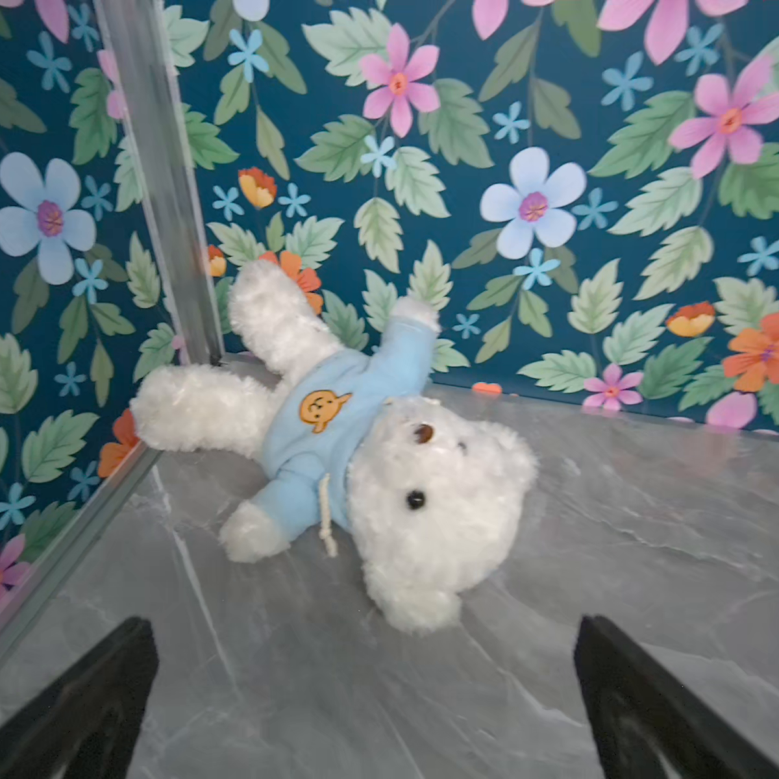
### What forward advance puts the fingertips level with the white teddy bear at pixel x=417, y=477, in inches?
6.0 in

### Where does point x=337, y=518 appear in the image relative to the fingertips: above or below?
above

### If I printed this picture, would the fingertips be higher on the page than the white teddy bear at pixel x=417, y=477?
no

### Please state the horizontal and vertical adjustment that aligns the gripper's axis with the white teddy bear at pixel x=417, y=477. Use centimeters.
2.7 cm right, 7.6 cm down

